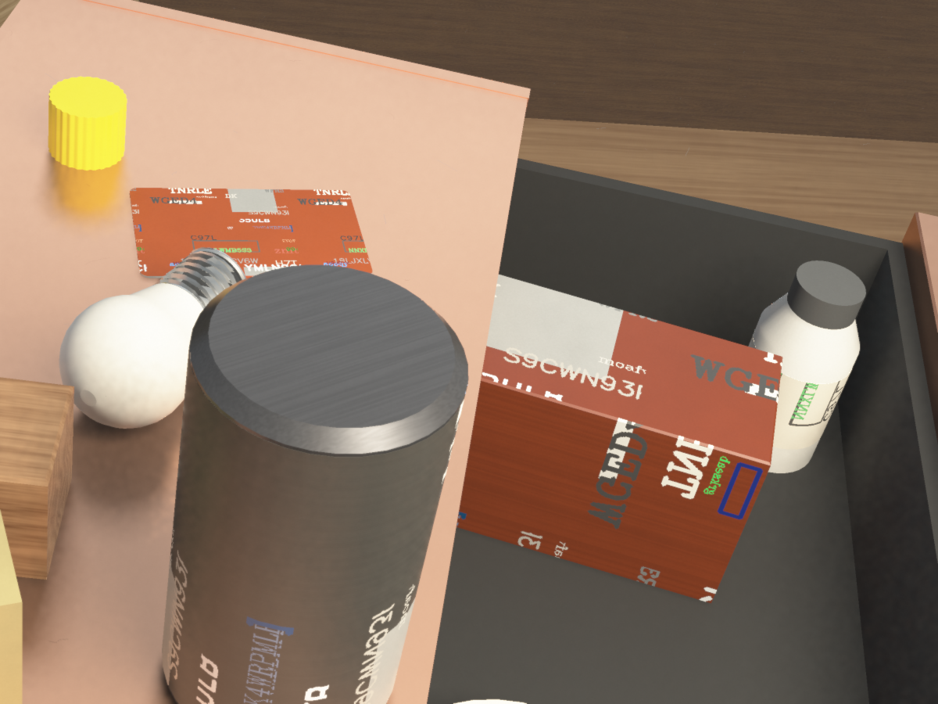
From the bulb at (141, 343) to the bottle at (810, 355) it is 30.2 cm.
Relative to the camera, the bottle at (810, 355) sits at a depth of 65.7 cm.
From where the picture was taken, the box at (617, 439) is about 58.9 cm away.
From the viewpoint of this photo, the card at (247, 228) is 59.4 cm away.
The camera sees the bulb at (141, 343) at a depth of 47.8 cm.
From the viewpoint of this photo, the spot at pixel (446, 465) is 37.9 cm away.
Comparing the spot at pixel (193, 73) and the spot at pixel (276, 491), the more distant object is the spot at pixel (193, 73).
Between the spot at pixel (412, 449) and the spot at pixel (460, 35), the object deeper in the scene is the spot at pixel (460, 35).
